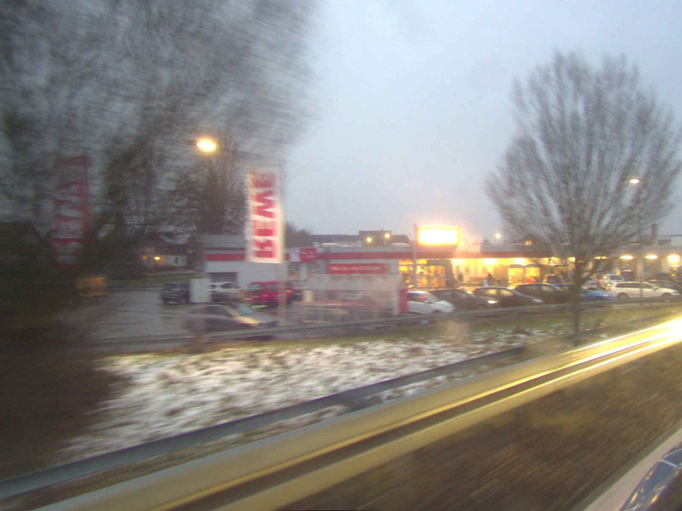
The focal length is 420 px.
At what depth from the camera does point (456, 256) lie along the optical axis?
165 feet

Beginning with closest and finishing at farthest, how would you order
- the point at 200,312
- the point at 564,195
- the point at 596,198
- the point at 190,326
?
the point at 564,195 < the point at 596,198 < the point at 200,312 < the point at 190,326

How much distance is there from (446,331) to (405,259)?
1226 inches

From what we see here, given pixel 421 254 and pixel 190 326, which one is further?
pixel 421 254

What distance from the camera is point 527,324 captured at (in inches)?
858

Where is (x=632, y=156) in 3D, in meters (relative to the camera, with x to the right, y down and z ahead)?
(7.79, -2.56, 11.44)

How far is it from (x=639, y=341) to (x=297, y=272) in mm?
33200

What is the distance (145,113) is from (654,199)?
1234 centimetres

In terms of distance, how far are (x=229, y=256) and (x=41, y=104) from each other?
42382 mm

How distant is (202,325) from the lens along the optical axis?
742 inches

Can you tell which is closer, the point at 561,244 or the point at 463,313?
the point at 561,244

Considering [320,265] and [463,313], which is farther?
[320,265]

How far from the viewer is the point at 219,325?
18.4m

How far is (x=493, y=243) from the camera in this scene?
52075 mm

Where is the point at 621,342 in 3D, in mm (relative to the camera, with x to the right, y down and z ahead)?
(10877, 3249, 16699)

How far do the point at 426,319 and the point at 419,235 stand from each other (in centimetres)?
2696

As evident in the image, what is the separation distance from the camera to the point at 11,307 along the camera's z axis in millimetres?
3935

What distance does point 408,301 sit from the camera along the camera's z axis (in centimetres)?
2171

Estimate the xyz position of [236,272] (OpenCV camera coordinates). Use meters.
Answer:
(-11.20, 1.76, 45.20)

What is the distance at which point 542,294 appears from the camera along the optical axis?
2699 centimetres

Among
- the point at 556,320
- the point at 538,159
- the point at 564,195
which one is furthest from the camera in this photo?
the point at 556,320

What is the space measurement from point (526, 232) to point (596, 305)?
1978 cm

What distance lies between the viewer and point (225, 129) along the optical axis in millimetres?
2828
